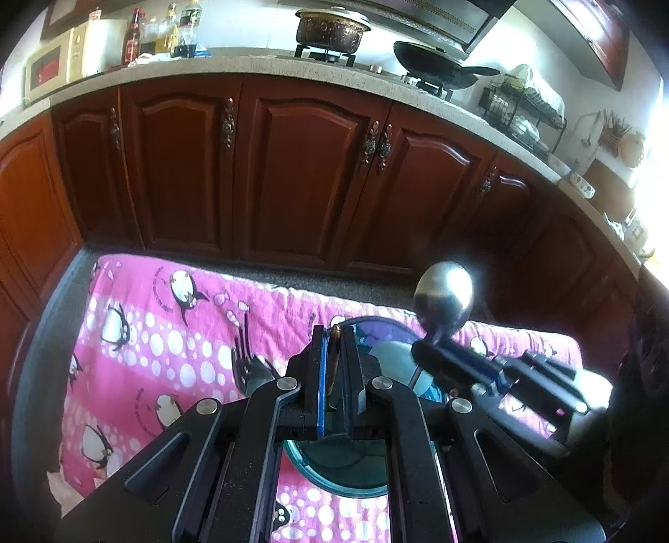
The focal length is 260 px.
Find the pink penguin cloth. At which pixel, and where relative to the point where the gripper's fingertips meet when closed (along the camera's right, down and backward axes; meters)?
(167, 334), offset (-0.178, 0.033, -0.106)

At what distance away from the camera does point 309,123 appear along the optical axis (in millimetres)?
606

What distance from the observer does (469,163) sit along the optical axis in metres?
0.696

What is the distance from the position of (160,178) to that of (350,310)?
2.518 feet

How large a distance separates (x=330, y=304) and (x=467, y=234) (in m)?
0.858

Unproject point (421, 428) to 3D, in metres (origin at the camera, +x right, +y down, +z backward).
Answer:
(0.024, 0.042, -0.057)

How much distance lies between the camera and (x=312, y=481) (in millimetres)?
120

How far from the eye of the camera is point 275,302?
0.277 m

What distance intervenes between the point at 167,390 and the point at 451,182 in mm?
897

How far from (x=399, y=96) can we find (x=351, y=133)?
17.2 centimetres

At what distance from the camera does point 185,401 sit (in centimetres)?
21.3

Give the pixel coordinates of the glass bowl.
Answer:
[335,488]

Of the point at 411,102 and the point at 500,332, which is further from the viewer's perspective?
the point at 411,102

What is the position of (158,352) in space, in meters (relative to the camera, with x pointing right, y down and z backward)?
(-0.186, 0.086, -0.224)

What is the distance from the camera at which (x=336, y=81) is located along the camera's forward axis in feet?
1.668

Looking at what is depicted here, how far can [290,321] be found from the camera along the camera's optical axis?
274 millimetres

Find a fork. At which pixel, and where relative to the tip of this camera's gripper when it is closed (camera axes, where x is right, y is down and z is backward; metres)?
(243, 355), offset (-0.095, 0.054, -0.127)

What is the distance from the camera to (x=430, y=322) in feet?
0.432

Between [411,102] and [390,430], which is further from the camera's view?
[411,102]

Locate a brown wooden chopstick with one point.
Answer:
[335, 355]

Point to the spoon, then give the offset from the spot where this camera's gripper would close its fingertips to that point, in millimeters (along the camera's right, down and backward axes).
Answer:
(445, 300), offset (61, -20, 5)

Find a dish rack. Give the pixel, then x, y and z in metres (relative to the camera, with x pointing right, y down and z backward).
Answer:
(523, 112), at (0.920, -0.767, -0.788)

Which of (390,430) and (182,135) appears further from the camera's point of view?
(182,135)
